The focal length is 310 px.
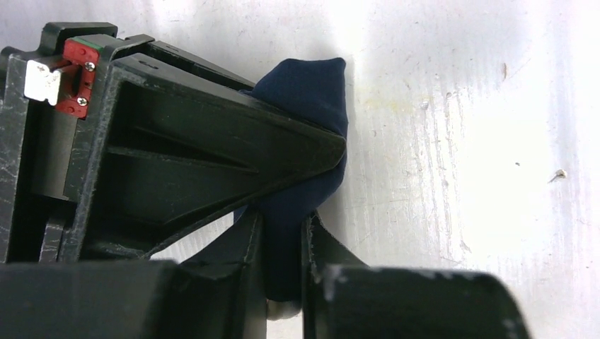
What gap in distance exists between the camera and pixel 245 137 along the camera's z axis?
10.2 centimetres

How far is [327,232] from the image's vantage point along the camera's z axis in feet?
0.329

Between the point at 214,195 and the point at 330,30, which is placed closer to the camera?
the point at 214,195

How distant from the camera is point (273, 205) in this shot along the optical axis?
0.381 feet

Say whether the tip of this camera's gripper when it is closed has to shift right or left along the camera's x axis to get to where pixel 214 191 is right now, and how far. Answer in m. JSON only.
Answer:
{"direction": "left", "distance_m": 0.024}

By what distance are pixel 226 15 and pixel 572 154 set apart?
0.541 feet

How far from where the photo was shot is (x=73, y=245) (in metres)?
0.091

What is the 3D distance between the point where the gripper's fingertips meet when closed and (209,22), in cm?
9.9

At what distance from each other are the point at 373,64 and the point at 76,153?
11.7 cm

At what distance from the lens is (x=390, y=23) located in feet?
0.434

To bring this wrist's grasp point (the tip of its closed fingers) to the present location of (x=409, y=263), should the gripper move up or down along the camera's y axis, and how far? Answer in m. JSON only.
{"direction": "down", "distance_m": 0.027}

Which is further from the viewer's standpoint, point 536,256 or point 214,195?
point 536,256

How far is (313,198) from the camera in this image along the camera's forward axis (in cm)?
11.8

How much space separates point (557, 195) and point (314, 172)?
10.6 centimetres

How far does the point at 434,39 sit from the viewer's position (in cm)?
12.9

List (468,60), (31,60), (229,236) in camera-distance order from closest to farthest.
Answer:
(31,60), (229,236), (468,60)

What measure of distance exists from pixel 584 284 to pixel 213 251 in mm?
160

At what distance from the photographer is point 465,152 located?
135 millimetres

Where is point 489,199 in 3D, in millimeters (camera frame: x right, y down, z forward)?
(85, 12, 136)

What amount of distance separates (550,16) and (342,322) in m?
0.151

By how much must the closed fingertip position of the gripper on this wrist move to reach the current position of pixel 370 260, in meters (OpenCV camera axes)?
(0.041, 0.027, 0.004)

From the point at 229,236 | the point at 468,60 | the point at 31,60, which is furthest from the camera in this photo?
the point at 468,60

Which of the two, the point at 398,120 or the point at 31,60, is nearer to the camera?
the point at 31,60

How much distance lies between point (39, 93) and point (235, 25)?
0.097 metres

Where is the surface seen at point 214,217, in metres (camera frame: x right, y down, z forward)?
(-0.030, 0.016, 0.112)

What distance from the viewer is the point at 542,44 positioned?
0.397 ft

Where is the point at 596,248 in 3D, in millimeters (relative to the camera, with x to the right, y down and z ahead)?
(128, 32, 130)
